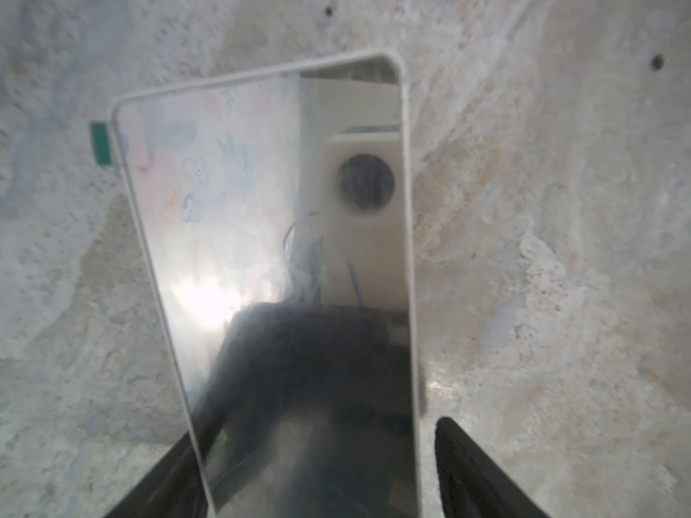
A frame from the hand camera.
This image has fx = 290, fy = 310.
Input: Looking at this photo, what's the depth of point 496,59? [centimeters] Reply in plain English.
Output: That's 8.0 centimeters.
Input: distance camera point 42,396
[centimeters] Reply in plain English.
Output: That's 8.4 centimeters.
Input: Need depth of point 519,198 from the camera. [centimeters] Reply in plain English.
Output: Roughly 9.0 centimeters.
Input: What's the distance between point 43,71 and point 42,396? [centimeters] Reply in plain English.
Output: Around 8.6 centimeters, point to point.
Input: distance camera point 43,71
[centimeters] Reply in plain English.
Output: Looks like 6.7 centimeters.
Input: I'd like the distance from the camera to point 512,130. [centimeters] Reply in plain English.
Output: About 8.5 centimeters.
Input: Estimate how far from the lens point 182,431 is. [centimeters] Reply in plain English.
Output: Roughly 9.2 centimeters.
